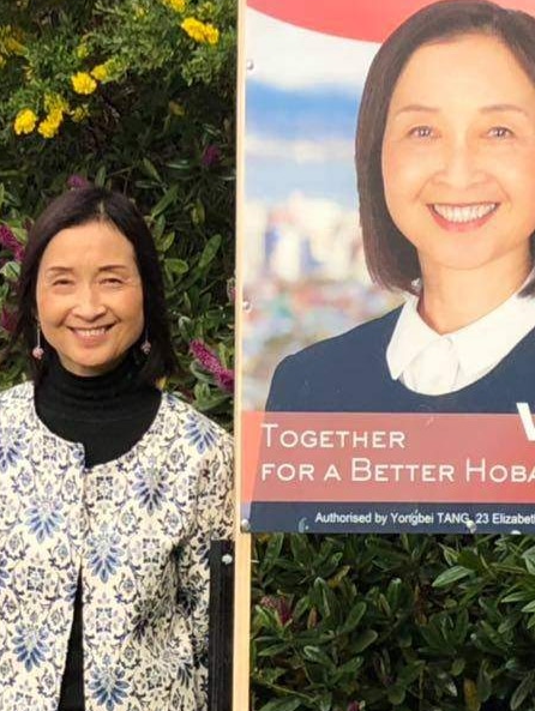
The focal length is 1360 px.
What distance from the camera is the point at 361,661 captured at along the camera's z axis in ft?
12.4

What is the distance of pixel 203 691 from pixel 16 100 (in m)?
2.07

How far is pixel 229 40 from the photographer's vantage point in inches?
153

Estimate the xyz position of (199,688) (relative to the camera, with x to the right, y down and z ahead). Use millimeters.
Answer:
(-142, 698, 2839)

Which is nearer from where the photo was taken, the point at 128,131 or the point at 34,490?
the point at 34,490

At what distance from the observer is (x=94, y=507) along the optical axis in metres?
2.69

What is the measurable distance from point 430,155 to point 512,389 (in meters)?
0.49

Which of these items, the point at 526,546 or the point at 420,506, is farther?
the point at 526,546

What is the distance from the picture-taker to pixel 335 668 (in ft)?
12.3

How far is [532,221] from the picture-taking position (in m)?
2.71

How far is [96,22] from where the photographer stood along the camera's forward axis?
4.50m

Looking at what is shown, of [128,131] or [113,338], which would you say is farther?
[128,131]

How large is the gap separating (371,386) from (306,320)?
0.18m

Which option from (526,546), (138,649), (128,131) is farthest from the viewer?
(128,131)

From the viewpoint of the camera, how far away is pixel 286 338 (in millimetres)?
2702

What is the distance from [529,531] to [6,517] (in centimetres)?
103

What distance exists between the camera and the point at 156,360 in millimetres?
2845

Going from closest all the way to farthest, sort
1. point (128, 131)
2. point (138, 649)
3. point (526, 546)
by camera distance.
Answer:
point (138, 649)
point (526, 546)
point (128, 131)

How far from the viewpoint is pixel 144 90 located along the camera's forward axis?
4640mm

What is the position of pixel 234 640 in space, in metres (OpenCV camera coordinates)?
(-0.06, 0.56, 2.67)

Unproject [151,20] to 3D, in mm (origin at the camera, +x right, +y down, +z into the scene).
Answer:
(-333, -965, 3972)

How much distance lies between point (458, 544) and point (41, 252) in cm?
166

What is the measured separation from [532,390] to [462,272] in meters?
0.27
